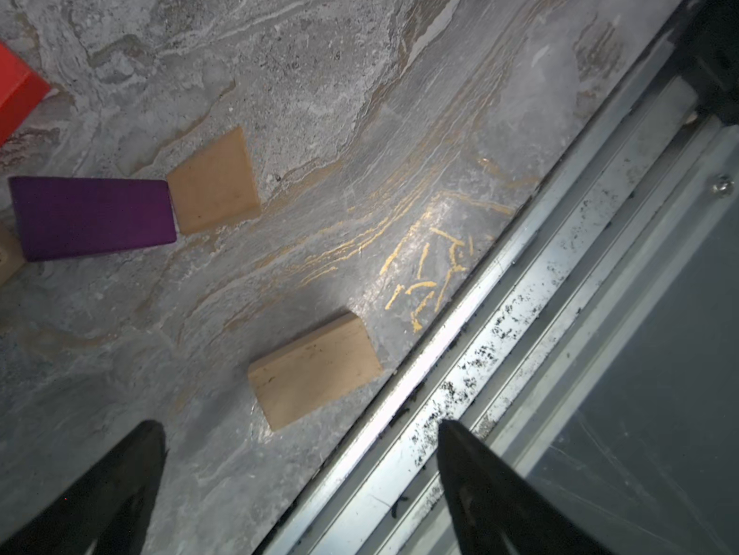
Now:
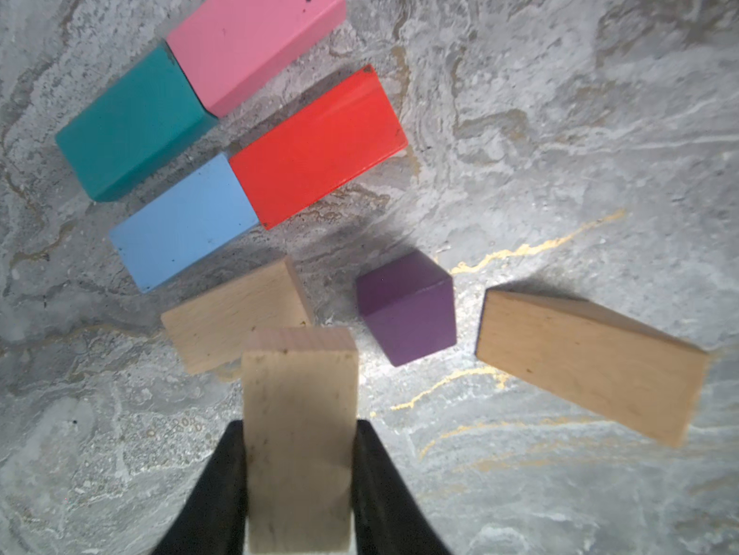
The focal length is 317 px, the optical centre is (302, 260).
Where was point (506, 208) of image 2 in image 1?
[153, 108]
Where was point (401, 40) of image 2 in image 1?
[20, 7]
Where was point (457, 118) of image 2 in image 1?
[87, 53]
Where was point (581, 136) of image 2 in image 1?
[181, 40]
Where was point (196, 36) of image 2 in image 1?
out of view
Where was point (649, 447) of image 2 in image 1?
[338, 252]
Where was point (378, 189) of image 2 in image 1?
[47, 125]
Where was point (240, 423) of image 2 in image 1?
moved
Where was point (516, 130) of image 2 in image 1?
[134, 49]
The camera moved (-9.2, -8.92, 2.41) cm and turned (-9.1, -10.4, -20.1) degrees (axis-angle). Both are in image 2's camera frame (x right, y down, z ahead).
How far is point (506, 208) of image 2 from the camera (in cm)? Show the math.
In image 1: (153, 108)
Lens distortion: small, but non-square pixels can throw off triangulation
Estimated depth ≈ 12.2 cm
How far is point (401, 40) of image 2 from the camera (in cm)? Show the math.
In image 1: (20, 7)
Lens distortion: small, but non-square pixels can throw off triangulation
Estimated depth ≈ 11.7 cm
